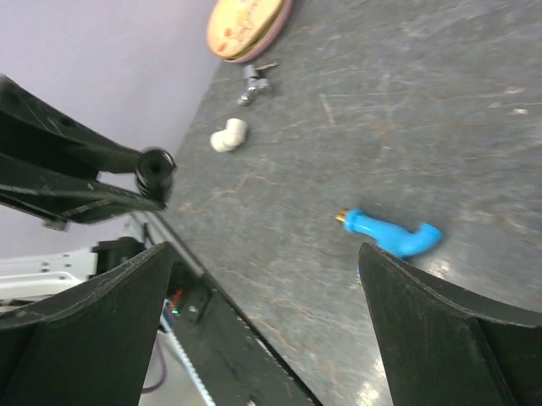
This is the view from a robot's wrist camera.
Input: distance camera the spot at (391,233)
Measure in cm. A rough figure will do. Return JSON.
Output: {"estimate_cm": 33}
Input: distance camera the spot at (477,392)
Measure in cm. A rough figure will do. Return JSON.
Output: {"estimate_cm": 7}
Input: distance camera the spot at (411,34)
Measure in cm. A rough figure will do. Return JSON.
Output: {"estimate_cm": 41}
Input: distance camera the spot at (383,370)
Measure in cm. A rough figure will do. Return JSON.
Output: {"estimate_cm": 32}
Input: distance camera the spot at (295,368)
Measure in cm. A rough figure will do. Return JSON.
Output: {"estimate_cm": 38}
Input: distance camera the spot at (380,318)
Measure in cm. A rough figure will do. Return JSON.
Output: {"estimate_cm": 12}
